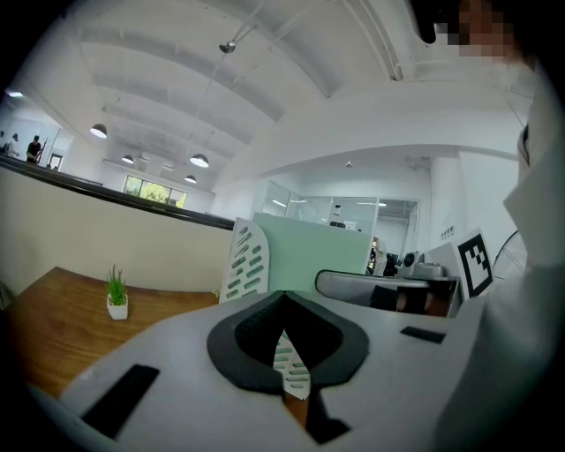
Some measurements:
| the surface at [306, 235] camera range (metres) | 0.21 |
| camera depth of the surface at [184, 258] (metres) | 0.39 |
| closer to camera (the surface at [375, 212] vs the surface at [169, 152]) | surface at [375, 212] |
